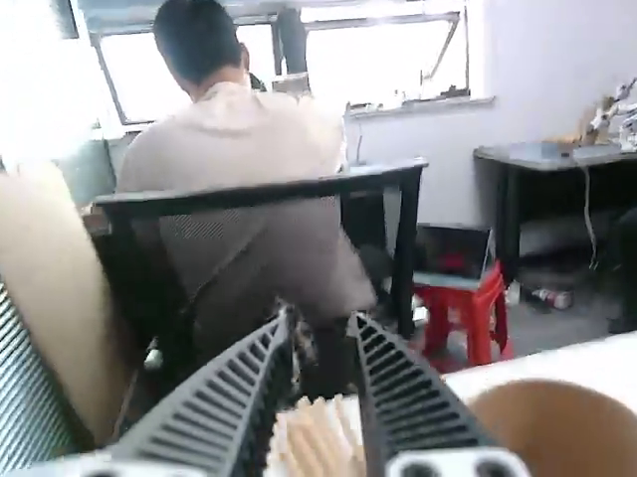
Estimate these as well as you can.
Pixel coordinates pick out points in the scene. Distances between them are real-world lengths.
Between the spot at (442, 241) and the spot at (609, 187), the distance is 130.8 centimetres.
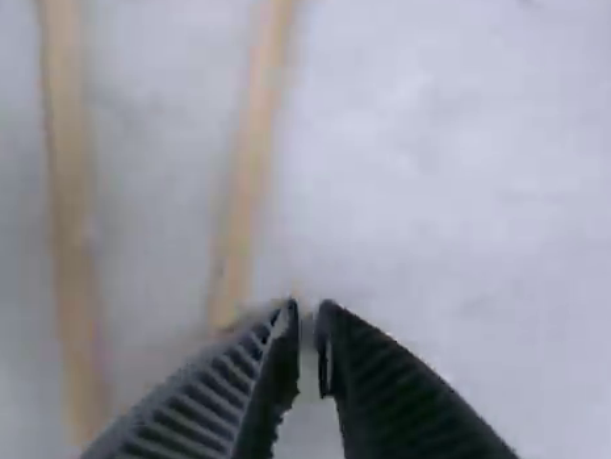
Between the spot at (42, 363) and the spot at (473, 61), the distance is 11.2 centimetres.
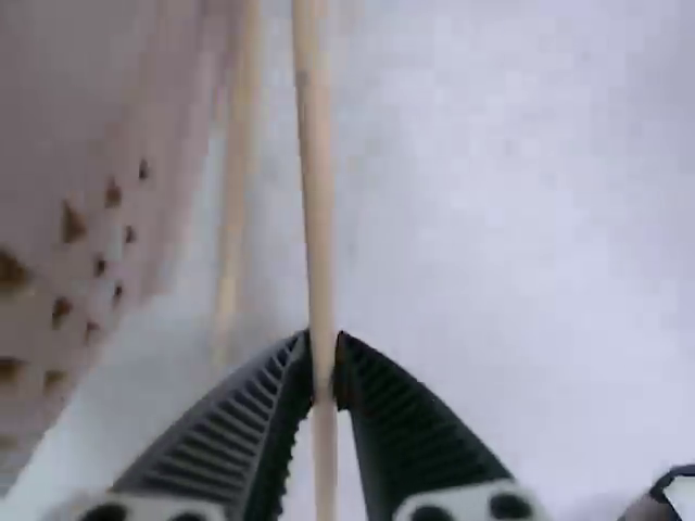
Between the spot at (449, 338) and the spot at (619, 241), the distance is 6.1 centimetres.
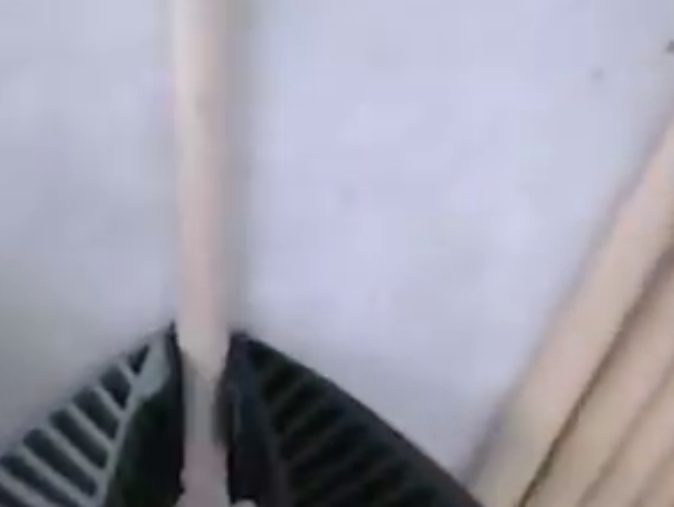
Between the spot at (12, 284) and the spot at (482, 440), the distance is 6.2 centimetres.
